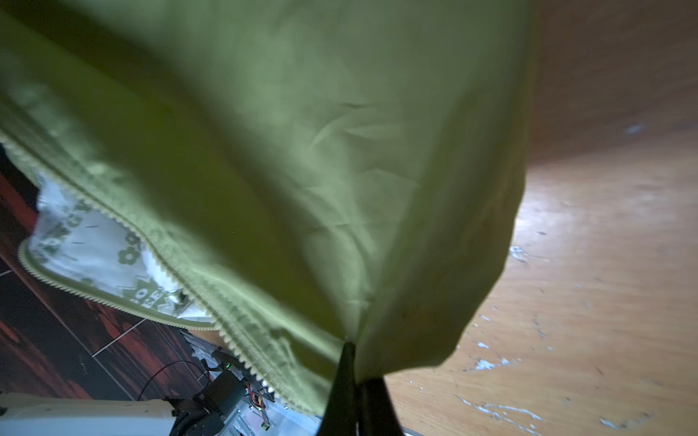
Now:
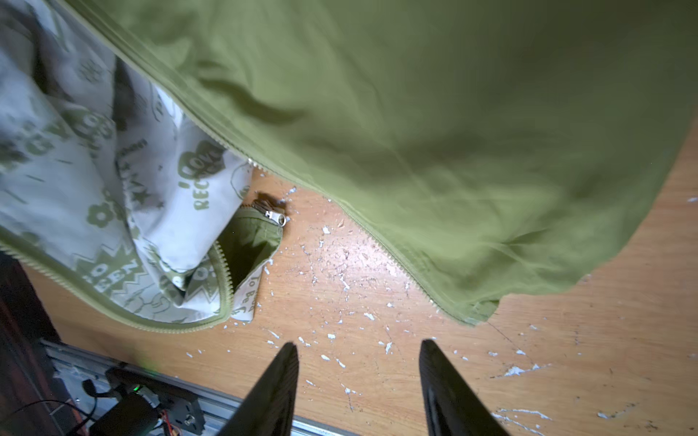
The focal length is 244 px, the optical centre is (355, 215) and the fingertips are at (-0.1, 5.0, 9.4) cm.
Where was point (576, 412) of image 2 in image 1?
[572, 416]
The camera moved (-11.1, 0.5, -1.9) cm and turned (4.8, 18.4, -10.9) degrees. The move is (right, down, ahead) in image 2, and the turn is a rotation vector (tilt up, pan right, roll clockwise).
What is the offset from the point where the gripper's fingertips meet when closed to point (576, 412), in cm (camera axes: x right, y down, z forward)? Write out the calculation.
In image 1: (572, 416)
Lens distortion: small
With the camera's turn undone = (572, 416) rotated by (-4.8, -18.4, 10.9) degrees = (434, 439)
Parallax in x = 434 − 576 = -142 px
Pixels from centre = 434 − 355 = 79 px
Depth = (focal length × move right − pixels from centre × move ahead) / parallax = (244 × (-11.1) − 79 × (-1.9)) / (-142) = (-2708.4 − (-150.1)) / (-142) = -2558.3 / (-142) = 18.0 cm
Right of the camera ≈ 16.3 cm
Down from the camera ≈ 13.7 cm
From the fingertips = (right, down, depth) − fingertips = (16.3, 13.7, 18.0) − (-0.1, 5.0, 9.4) = (16.4, 8.7, 8.6) cm
Would closing now pinch that exact spot? no
